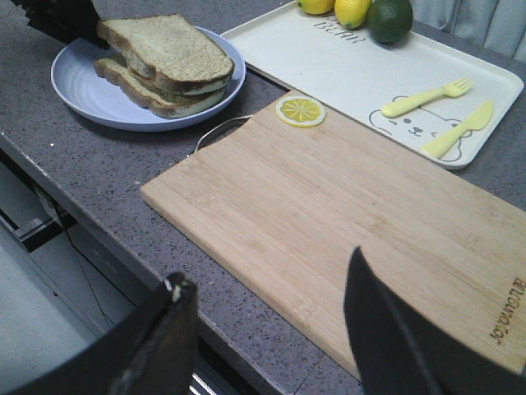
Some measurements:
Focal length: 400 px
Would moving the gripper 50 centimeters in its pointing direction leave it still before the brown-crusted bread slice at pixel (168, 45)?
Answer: nope
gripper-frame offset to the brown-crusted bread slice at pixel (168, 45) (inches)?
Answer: It's 4.4 inches left, 2.4 inches up and 15.7 inches forward.
